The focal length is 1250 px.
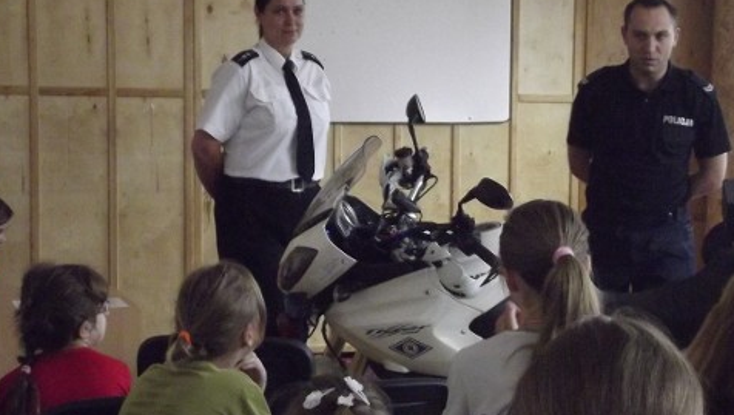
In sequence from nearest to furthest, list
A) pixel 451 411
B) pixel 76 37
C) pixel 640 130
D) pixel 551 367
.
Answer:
pixel 551 367, pixel 451 411, pixel 640 130, pixel 76 37

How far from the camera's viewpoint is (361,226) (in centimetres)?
369

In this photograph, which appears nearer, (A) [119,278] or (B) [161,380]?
(B) [161,380]

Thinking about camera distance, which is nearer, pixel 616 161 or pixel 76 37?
pixel 616 161

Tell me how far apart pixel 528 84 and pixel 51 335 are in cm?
410

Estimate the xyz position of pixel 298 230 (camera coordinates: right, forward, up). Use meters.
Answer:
(-0.20, 3.73, -0.07)

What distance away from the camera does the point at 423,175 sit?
3.84 m

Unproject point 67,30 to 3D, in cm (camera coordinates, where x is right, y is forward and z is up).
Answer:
(-137, 573, 81)

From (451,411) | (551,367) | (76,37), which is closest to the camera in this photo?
(551,367)

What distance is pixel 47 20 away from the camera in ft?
18.7

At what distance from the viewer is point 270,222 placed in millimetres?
4377

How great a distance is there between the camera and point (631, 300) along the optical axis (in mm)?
2966

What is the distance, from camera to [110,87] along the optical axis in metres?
5.81

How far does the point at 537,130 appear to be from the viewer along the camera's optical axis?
650 cm

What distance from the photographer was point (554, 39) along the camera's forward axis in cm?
648

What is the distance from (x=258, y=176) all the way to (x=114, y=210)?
5.49ft

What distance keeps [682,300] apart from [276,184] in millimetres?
1881

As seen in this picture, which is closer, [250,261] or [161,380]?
[161,380]

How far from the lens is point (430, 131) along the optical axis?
20.6ft

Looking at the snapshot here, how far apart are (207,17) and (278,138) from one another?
1.71 meters

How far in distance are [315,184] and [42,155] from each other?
177 cm

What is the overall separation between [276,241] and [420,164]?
2.54 ft

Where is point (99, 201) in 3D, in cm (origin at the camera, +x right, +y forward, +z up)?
(-125, 585, 3)
